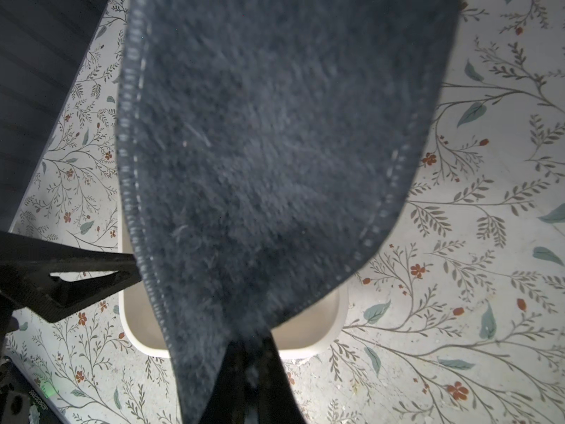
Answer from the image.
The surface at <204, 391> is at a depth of 90 mm.
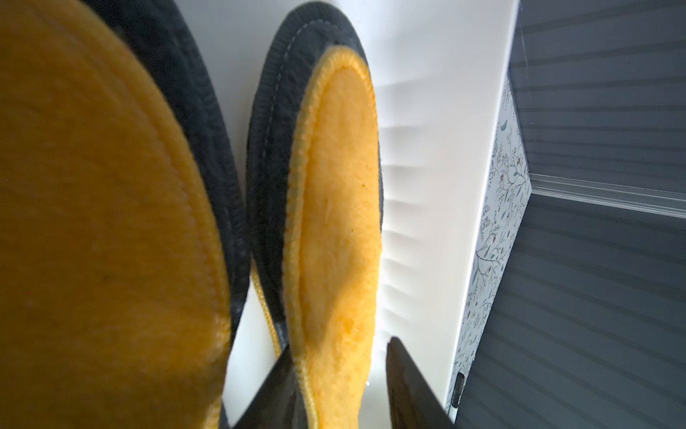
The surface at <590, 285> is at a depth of 547 mm.
